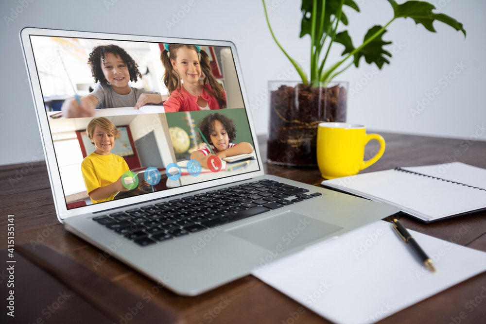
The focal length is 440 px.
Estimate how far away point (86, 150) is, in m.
0.512
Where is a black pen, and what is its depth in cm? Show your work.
Pixel: (413, 245)
Opposite edges: (393, 219), (435, 271)
Apparent span = sqrt((435 - 393)**2 + (271 - 219)**2) = 67 px
Physical span ~ 6.4 cm
Distance from the camera = focal length * physical span / apparent span = 440 * 6.4 / 67 = 42.0 cm
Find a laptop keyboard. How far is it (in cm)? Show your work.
Pixel: (201, 211)
Opposite edges: (94, 220), (320, 193)
Apparent span = sqrt((320 - 94)**2 + (220 - 193)**2) = 228 px
Physical span ~ 25.0 cm
Distance from the camera = focal length * physical span / apparent span = 440 * 25.0 / 228 = 48.2 cm
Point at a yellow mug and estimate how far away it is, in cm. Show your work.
Pixel: (344, 149)
Opposite edges: (317, 153), (384, 142)
Apparent span = sqrt((384 - 317)**2 + (153 - 142)**2) = 68 px
Physical span ~ 10.5 cm
Distance from the camera = focal length * physical span / apparent span = 440 * 10.5 / 68 = 67.9 cm
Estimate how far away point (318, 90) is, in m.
0.734
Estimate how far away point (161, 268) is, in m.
0.366
